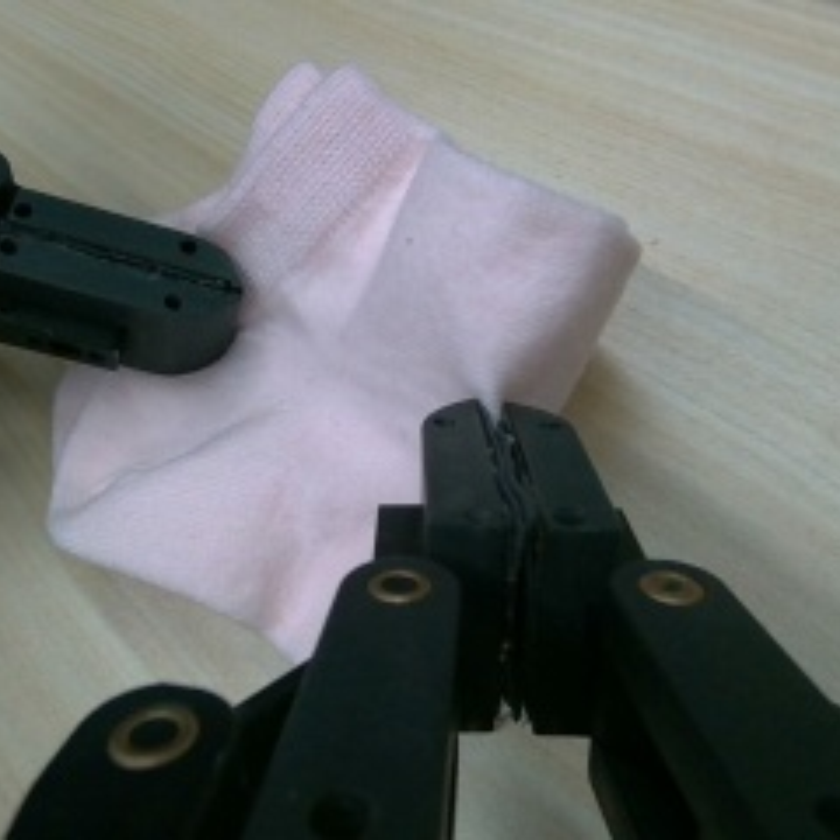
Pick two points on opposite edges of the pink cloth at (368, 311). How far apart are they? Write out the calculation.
True size ≈ 7.1 cm
Opposite edges: (176, 590), (474, 158)
Size in the image = sqrt((474 - 176)^2 + (590 - 158)^2) = 525 px
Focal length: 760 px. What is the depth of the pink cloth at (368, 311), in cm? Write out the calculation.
Distance from the camera = focal length * true size / size in the image = 760 * 7.1 / 525 = 10.3 cm
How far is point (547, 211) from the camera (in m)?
0.088
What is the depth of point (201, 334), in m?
0.131
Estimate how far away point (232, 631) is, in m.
0.138
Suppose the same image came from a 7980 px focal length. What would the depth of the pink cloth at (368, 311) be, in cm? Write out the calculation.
Distance from the camera = focal length * true size / size in the image = 7980 * 7.1 / 525 = 107.9 cm
